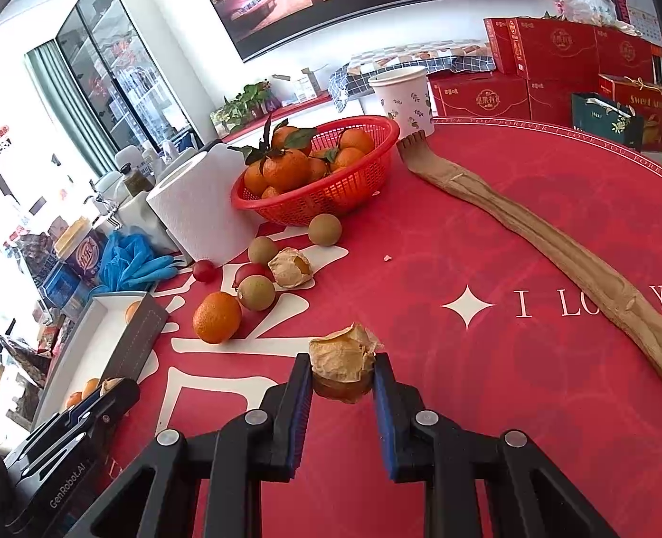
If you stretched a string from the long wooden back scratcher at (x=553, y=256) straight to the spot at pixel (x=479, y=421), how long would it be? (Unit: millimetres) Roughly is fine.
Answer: 105
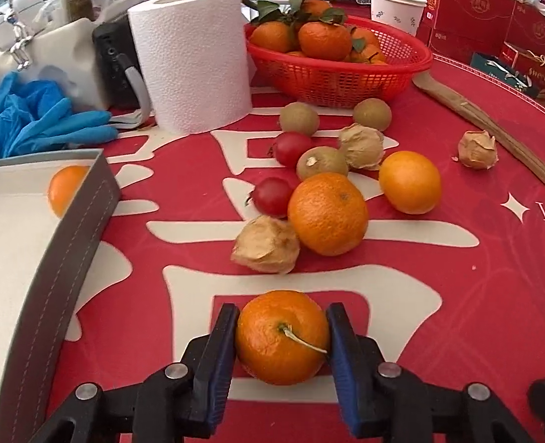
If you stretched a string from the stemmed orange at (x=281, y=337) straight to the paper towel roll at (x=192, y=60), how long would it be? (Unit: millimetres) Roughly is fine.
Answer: 168
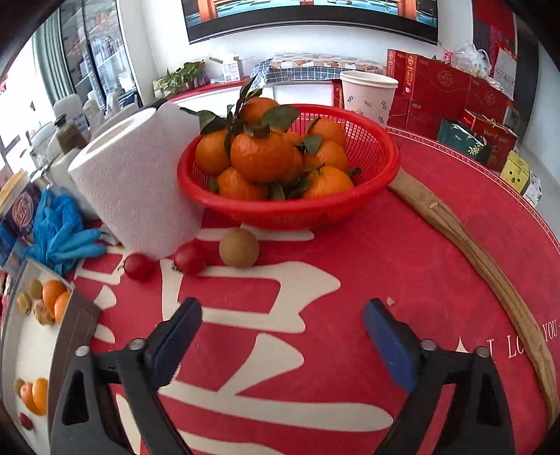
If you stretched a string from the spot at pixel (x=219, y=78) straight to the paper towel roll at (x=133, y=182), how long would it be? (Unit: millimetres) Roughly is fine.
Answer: 1729
